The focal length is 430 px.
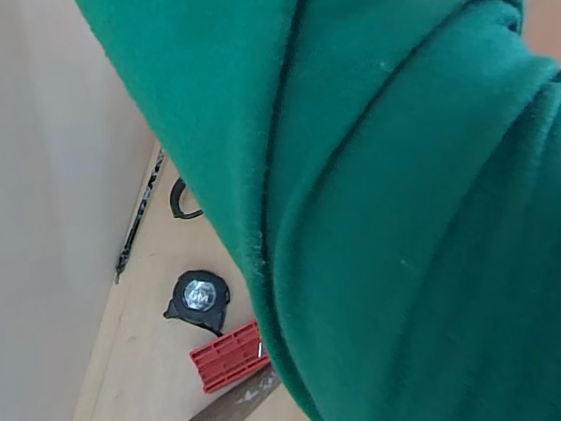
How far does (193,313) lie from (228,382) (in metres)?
0.088

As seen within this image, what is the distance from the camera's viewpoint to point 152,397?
1.607 ft

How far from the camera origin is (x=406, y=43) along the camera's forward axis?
0.077 m

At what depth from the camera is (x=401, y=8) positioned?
7.9cm

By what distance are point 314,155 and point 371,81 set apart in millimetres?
16

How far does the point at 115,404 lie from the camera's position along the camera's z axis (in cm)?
48.4

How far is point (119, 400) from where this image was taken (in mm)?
484

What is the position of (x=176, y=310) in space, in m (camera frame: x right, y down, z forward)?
(-0.123, 0.118, 0.502)

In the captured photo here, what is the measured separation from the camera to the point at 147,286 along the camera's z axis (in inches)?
21.33

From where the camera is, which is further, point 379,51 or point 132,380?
point 132,380

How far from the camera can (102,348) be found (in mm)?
503

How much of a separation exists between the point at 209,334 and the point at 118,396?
0.121 meters

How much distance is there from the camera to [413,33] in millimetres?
78

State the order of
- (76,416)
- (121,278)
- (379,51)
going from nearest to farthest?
(379,51)
(76,416)
(121,278)

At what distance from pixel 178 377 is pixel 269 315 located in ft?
1.482

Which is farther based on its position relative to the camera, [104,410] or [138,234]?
[138,234]

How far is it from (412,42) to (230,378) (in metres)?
0.473

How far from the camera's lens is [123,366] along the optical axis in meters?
0.500

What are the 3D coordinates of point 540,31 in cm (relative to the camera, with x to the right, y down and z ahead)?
(33.3, -22.9, 54.7)

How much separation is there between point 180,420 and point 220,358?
0.080 metres

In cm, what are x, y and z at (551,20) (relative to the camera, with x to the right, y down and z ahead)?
(34.2, -24.0, 54.1)

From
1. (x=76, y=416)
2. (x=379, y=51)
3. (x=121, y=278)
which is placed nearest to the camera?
(x=379, y=51)

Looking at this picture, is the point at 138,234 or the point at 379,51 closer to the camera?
the point at 379,51
